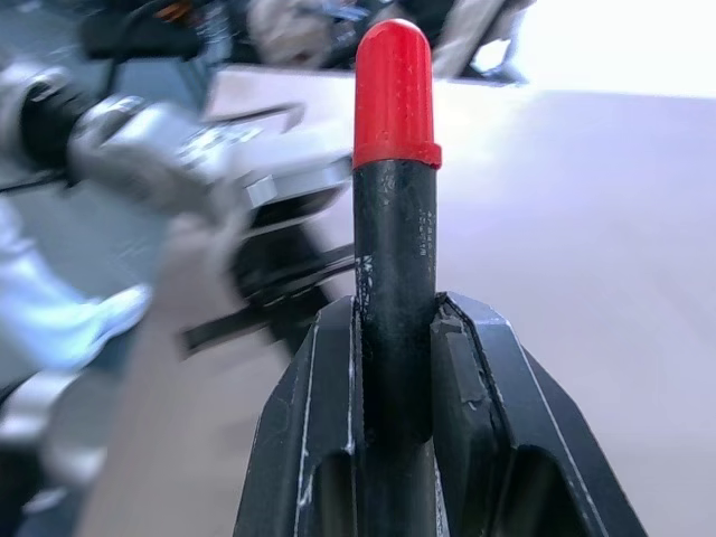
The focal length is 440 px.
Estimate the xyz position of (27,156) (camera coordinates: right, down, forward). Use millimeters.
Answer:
(-210, -72, 282)

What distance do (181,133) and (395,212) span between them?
215 mm

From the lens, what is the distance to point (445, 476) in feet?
0.230

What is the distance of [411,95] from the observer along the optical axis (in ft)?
0.301

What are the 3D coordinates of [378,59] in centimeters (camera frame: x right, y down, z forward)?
(0.6, -4.4, 9.3)

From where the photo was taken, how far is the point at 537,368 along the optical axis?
0.223 feet

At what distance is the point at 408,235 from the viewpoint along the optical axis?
0.289ft

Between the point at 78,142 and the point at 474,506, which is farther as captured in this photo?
the point at 78,142

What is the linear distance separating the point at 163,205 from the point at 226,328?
9.7 centimetres

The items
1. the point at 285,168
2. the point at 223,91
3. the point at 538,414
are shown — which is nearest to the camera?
the point at 538,414

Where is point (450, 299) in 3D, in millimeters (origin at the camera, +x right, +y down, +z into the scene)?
(21, 7, 94)

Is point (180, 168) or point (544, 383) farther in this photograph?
point (180, 168)

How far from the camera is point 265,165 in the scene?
21.2cm

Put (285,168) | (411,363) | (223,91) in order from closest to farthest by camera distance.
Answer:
1. (411,363)
2. (285,168)
3. (223,91)

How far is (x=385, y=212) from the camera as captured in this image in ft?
0.289

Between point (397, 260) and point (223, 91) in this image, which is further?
point (223, 91)

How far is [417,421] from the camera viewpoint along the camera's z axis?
84mm

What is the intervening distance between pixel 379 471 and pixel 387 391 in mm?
15

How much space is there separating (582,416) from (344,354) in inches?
1.45

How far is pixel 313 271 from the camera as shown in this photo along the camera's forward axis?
233 mm

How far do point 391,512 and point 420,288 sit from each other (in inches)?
1.71

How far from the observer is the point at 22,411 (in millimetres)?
345

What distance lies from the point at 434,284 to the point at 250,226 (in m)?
0.153
